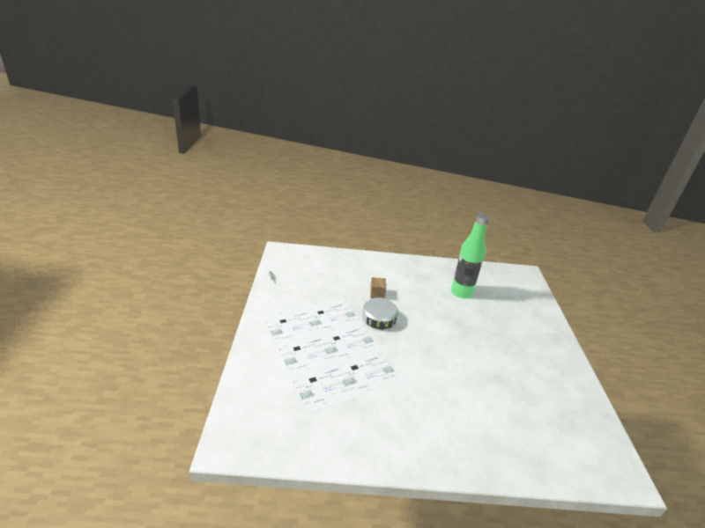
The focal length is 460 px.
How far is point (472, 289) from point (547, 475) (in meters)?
0.50

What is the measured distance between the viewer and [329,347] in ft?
3.38

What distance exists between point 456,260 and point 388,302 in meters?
0.34

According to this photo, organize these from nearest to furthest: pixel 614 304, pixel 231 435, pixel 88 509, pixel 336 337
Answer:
pixel 231 435, pixel 336 337, pixel 88 509, pixel 614 304

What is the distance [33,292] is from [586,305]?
2852 mm

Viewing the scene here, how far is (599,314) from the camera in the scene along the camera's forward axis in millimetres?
2509

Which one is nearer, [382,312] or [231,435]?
[231,435]

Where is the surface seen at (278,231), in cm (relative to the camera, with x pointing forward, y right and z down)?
(292.1, -46.2, -20.8)

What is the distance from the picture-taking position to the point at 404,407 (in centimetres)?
91.3

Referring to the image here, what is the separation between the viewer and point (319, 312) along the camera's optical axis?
1124 mm

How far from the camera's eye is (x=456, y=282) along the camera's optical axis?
1.21 m

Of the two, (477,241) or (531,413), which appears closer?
(531,413)

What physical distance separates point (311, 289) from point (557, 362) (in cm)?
61.0

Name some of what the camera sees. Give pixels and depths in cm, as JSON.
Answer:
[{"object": "can", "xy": [380, 313], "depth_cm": 108.8}, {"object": "block", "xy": [378, 288], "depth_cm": 116.9}, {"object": "bottle", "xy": [471, 260], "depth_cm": 115.7}]

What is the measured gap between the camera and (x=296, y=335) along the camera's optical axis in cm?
105.2

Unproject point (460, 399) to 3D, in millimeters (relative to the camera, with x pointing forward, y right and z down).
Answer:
(943, 219, 276)

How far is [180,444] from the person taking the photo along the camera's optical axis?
165.4 cm

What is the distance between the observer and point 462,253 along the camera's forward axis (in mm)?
1170
